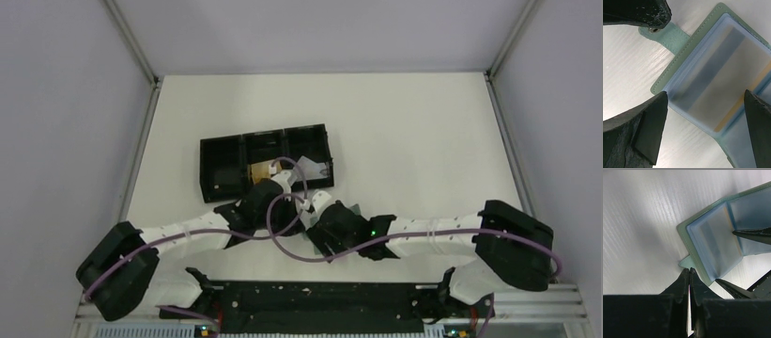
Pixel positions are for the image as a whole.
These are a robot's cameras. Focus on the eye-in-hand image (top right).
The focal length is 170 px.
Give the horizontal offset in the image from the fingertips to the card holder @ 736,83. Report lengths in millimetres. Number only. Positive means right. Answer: +27
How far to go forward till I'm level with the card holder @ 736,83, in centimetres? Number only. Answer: 0.7
